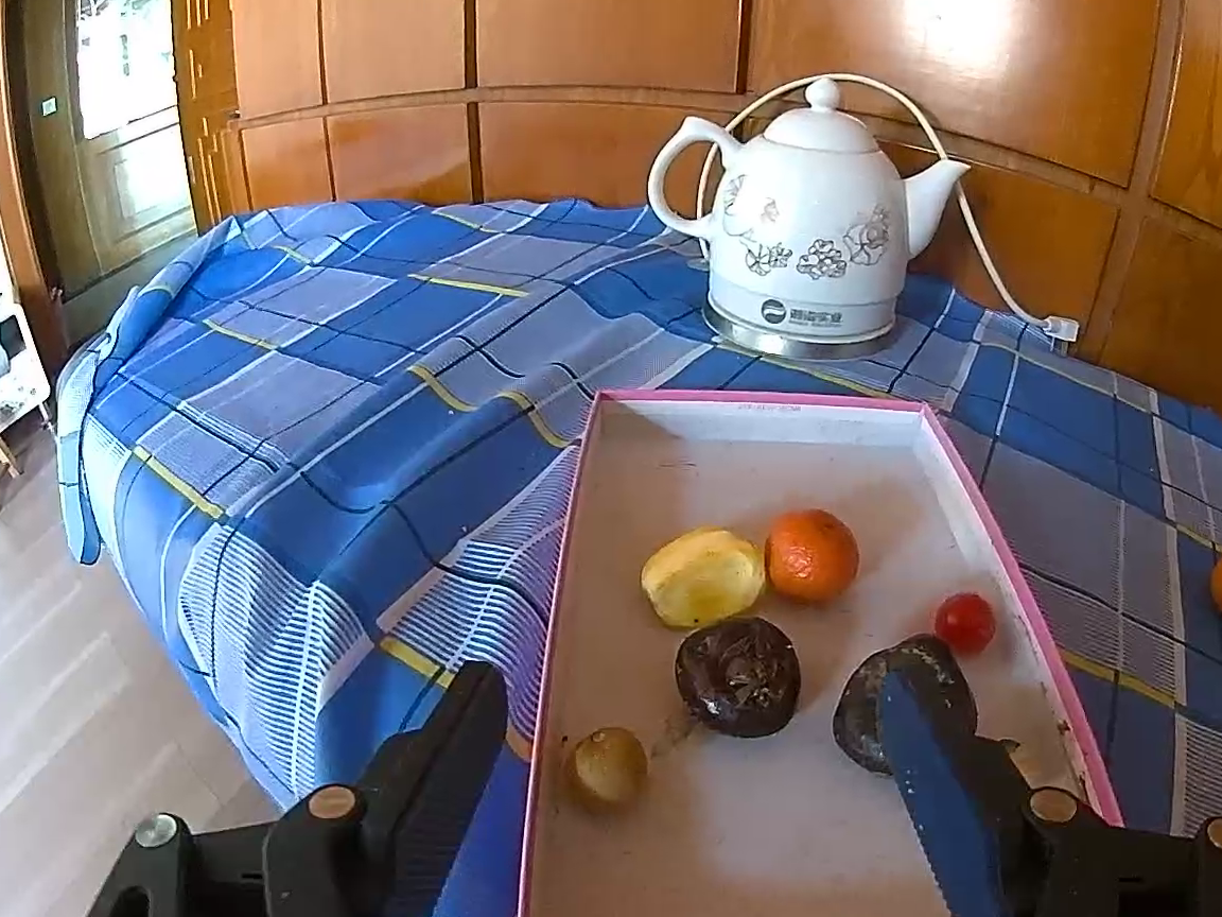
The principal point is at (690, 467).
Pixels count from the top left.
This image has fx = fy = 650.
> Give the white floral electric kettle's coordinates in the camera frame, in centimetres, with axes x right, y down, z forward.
(8.3, -17.7, 39.9)
